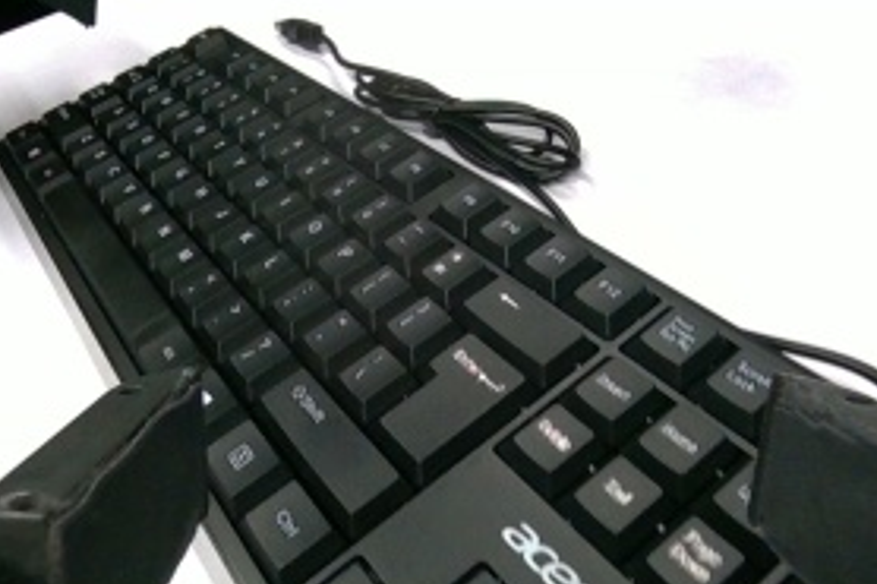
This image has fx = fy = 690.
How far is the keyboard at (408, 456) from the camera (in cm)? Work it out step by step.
Physical size ≈ 12.9 cm
Edges: (224, 560), (689, 299)
Size in the image = √((689 - 224)² + (560 - 299)²) = 533 px
Distance = focal length × physical size / size in the image = 690 × 12.9 / 533 = 16.7 cm
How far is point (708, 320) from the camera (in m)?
0.17
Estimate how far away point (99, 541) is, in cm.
6.6
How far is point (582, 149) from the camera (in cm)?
25.2
